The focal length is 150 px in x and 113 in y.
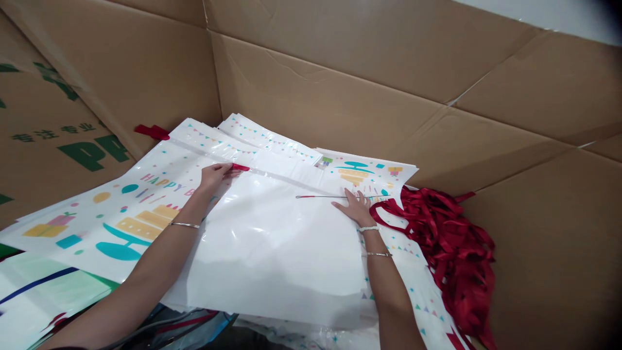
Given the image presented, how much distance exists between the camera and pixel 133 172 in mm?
437

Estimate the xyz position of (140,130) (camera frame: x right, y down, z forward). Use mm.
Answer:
(-447, -160, 401)

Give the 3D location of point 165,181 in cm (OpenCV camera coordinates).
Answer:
(-42.2, 2.3, 44.5)

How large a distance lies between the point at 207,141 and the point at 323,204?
0.476m

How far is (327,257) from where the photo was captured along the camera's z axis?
35.8cm

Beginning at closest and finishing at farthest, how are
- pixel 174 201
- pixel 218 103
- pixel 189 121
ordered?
pixel 174 201 < pixel 189 121 < pixel 218 103

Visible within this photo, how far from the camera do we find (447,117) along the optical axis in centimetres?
42.9

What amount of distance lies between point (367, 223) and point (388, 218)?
150mm

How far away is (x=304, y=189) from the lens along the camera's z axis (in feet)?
1.707

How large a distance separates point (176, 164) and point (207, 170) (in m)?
0.131

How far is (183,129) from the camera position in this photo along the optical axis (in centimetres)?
47.0

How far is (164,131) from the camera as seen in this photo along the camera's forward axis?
44.2cm

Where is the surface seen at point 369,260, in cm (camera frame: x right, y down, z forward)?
(15.0, 27.7, 37.7)

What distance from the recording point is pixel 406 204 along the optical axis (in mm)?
597

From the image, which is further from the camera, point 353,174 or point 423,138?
point 353,174

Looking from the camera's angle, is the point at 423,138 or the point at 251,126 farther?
the point at 251,126

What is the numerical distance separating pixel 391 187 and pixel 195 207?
0.685 metres

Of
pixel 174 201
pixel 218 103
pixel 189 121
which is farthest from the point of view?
pixel 218 103

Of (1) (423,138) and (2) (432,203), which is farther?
(2) (432,203)

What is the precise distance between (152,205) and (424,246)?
0.796 m

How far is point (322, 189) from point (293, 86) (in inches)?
18.09

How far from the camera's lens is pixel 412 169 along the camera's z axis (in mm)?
579

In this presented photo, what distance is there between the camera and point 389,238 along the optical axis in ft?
1.479
